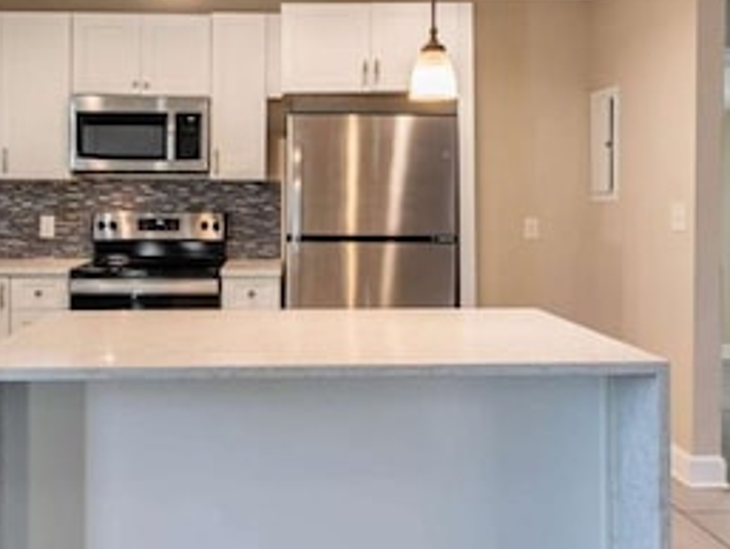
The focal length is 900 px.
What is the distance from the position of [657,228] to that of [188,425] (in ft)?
8.95

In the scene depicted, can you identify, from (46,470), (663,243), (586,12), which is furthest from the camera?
(586,12)

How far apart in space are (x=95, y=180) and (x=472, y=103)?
2.06 metres

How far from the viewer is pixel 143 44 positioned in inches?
177

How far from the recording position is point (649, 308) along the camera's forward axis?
14.1ft

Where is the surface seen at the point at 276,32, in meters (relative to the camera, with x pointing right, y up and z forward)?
(-0.46, 1.25, 4.52)

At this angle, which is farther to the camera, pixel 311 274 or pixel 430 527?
pixel 311 274

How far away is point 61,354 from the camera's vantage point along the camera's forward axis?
197 centimetres

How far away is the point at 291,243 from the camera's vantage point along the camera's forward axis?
4.36m

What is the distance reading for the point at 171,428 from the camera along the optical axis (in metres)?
2.18

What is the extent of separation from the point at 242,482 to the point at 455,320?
2.51 ft

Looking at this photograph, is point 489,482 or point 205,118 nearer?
point 489,482

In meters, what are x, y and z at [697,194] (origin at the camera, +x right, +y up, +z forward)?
(1.39, 0.34, 3.82)

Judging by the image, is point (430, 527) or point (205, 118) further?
point (205, 118)

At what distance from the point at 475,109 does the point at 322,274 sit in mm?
1272

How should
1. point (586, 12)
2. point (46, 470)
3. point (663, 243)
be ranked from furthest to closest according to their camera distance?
point (586, 12) → point (663, 243) → point (46, 470)

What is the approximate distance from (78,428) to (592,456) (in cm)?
125

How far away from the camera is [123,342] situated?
2119mm

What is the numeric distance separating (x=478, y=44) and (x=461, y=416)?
3.18 meters

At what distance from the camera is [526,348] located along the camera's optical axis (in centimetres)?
211

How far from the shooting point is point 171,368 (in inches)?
72.7

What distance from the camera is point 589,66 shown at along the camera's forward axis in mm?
4959

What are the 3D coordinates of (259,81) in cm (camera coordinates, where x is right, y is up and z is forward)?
(-54, 100, 454)
